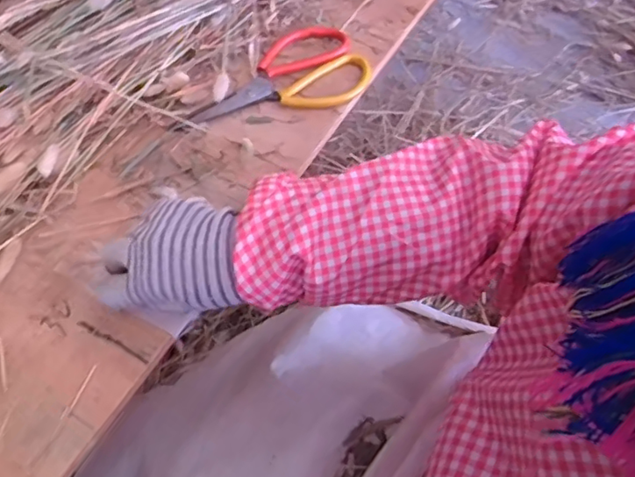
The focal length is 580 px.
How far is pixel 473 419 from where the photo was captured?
0.354 meters

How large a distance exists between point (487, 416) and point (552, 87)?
1218mm

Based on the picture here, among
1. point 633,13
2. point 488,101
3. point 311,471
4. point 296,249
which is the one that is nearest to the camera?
point 296,249

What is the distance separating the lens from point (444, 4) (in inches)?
60.52

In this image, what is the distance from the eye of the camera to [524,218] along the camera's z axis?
0.370 metres

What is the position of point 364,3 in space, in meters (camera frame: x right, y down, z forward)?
(0.051, -0.254, 0.626)

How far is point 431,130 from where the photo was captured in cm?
122.2

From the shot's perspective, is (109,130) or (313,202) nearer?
(313,202)

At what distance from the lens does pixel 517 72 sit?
1.381 m

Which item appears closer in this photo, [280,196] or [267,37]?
[280,196]

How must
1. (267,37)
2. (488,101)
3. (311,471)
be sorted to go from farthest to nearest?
(488,101)
(267,37)
(311,471)

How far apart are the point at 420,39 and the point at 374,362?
42.09 inches

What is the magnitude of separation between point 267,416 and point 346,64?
0.342 meters

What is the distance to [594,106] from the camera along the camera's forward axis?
1.346 metres

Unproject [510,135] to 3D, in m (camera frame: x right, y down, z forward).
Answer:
(0.412, -0.219, 1.233)

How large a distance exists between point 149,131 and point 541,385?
0.387m

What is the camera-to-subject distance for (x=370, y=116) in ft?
4.104

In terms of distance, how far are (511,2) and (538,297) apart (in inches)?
57.55

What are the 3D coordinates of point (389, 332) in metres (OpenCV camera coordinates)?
(0.081, 0.105, 0.648)

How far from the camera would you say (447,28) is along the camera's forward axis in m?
1.495

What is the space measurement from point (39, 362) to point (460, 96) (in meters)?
1.081

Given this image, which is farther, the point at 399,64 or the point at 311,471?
the point at 399,64

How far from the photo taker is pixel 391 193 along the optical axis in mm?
395
